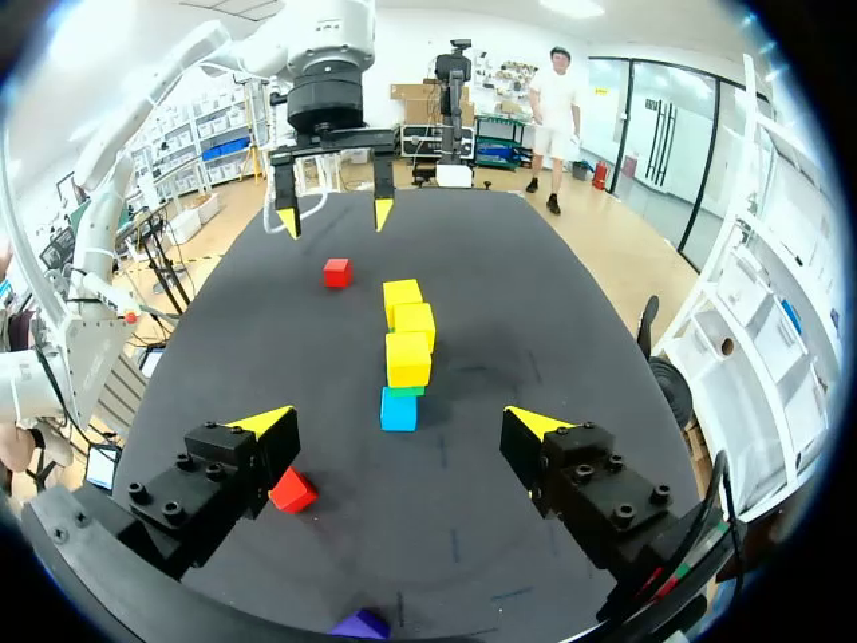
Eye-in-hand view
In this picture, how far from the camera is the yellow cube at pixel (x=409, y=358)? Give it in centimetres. 19.3 cm.
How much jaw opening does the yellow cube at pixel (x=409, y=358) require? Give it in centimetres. 3.0 cm.
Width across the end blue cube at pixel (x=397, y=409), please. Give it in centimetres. 2.9 cm.
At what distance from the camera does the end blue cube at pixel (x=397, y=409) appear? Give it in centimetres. 22.9 cm.
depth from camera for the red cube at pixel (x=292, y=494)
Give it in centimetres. 16.7 cm.
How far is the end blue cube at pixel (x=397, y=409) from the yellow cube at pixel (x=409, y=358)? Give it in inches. 2.5 in.
